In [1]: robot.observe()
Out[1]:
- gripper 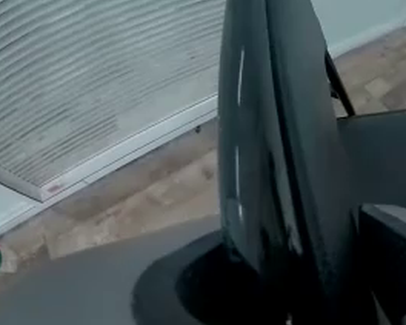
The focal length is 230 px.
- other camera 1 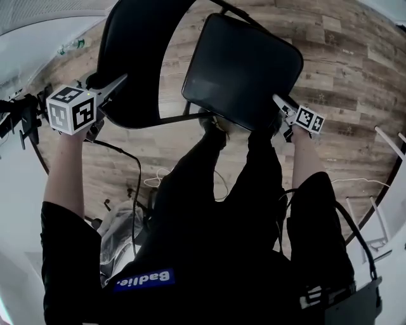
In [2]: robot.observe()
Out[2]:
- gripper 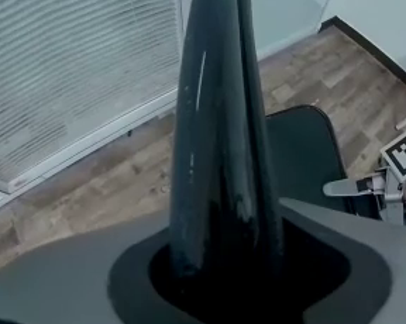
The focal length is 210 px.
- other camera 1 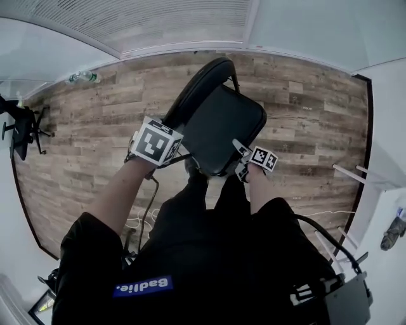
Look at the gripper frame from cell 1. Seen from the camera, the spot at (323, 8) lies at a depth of 67.0 cm.
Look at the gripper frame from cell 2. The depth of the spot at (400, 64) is 110.7 cm.
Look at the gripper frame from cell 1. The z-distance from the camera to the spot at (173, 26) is 59.7 cm.
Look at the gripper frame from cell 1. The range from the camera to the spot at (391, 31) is 95.6 cm.
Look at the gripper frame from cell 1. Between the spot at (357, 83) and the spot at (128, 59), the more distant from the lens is the spot at (357, 83).
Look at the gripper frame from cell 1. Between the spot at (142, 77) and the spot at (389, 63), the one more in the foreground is the spot at (142, 77).
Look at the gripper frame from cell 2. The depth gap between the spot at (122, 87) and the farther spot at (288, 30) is 25.2 cm.
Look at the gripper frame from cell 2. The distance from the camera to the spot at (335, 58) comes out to 124.6 cm.
